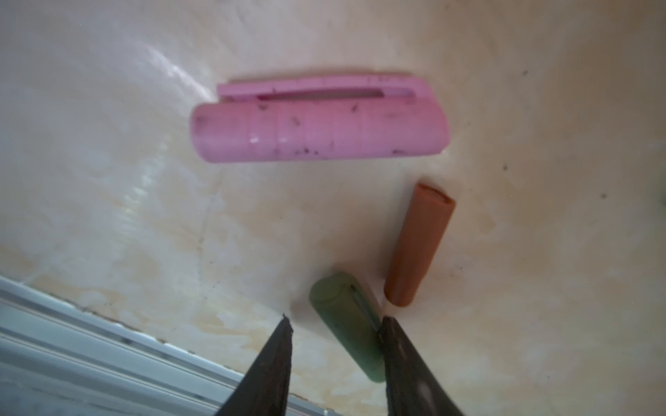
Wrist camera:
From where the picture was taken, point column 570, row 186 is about 0.07m away.
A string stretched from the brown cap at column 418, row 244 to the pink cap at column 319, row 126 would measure 0.04m.
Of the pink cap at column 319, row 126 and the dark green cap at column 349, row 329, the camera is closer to the pink cap.
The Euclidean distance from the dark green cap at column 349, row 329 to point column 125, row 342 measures 0.11m.
